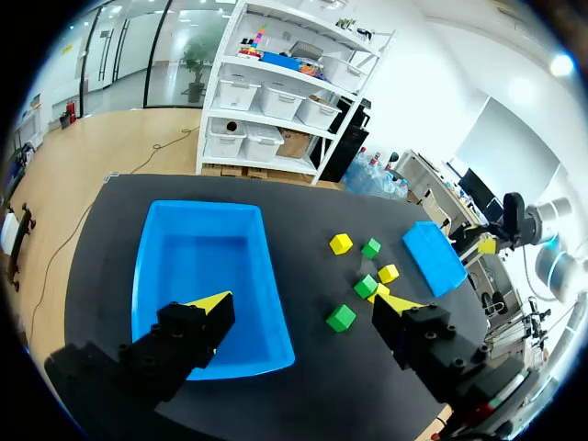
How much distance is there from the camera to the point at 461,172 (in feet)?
8.74

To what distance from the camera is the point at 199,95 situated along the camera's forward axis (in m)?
1.97

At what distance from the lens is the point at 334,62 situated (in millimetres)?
1085

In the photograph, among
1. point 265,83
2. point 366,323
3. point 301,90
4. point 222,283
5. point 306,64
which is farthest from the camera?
point 301,90

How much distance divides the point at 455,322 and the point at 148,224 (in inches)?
29.50

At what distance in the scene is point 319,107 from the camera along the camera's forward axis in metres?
1.30

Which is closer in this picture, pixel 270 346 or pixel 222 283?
pixel 270 346

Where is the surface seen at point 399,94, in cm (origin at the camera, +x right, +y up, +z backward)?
(120.2, 163.2, -179.3)

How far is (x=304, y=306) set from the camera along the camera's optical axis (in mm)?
288

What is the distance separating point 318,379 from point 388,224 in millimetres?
483

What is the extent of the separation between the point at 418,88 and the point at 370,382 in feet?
9.54

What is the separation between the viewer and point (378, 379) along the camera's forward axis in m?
0.23

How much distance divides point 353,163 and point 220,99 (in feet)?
4.77

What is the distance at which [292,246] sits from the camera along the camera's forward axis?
14.21 inches

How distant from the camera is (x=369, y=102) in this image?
1622 millimetres

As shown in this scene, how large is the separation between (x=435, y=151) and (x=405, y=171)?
0.74 metres

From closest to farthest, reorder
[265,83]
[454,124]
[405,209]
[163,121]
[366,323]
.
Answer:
[366,323]
[405,209]
[265,83]
[163,121]
[454,124]

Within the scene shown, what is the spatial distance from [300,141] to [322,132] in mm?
251

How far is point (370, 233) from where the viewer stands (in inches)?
19.28

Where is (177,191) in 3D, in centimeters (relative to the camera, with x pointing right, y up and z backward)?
(-25.3, 6.7, -32.8)

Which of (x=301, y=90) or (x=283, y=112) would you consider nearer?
(x=283, y=112)

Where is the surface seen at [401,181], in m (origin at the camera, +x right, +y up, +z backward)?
(1.043, 0.461, -1.841)
